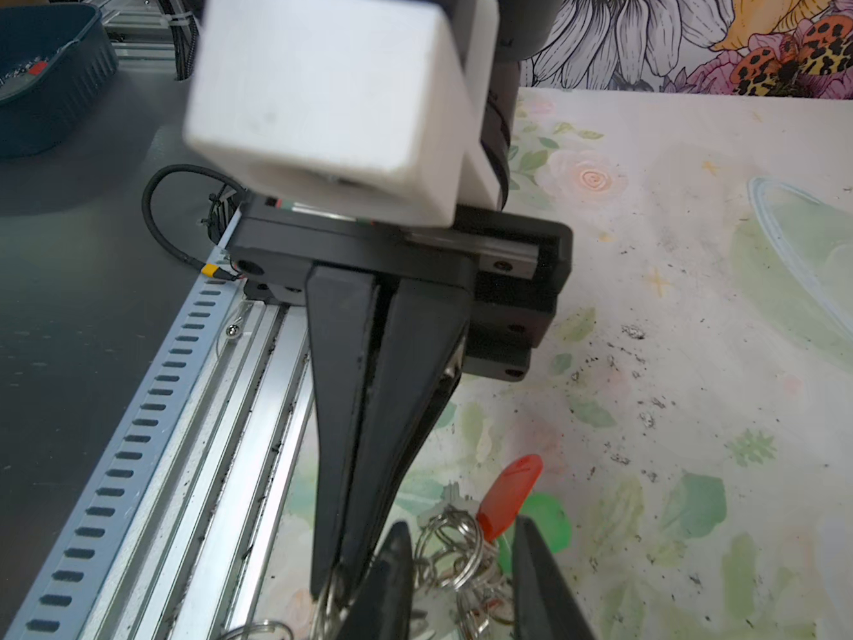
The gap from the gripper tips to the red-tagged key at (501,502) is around 4.3 inches.
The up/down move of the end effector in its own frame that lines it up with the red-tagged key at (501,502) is 3.1 inches down.
